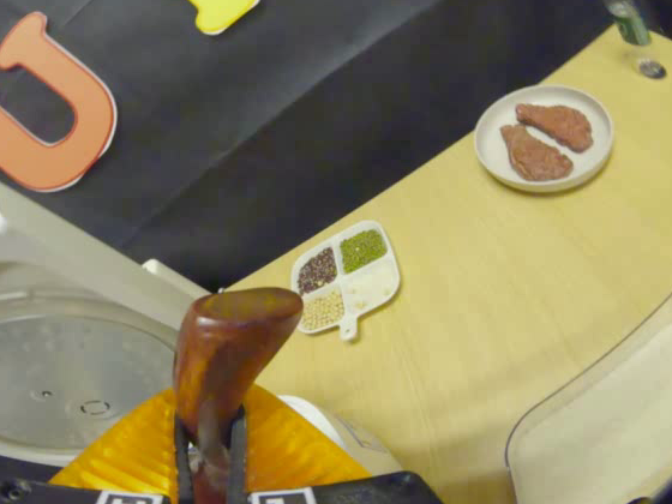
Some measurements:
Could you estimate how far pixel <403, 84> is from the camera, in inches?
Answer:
22.5
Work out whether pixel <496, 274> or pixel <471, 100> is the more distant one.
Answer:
pixel <471, 100>
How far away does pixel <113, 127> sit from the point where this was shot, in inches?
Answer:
19.8
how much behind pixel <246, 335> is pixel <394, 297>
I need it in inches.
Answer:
15.9
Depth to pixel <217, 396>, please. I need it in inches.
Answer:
3.7
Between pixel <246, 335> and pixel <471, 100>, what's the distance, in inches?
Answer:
26.4
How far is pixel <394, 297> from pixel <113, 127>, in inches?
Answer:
20.0
